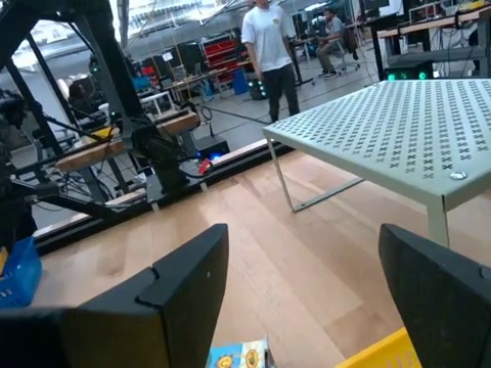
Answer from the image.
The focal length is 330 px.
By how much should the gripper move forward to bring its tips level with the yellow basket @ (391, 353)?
approximately 5.6 centimetres

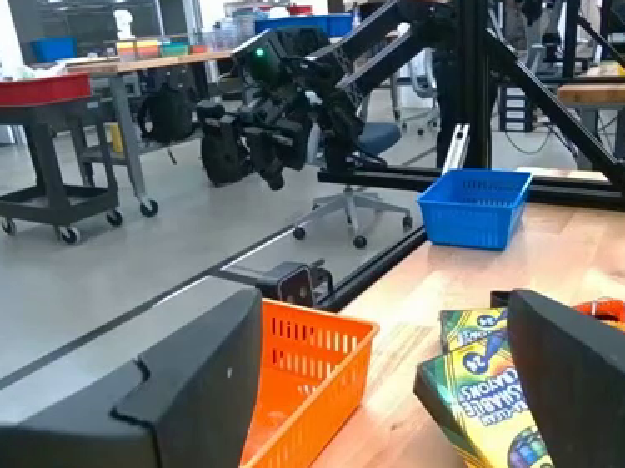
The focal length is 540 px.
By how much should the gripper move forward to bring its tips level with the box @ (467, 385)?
approximately 17.1 centimetres

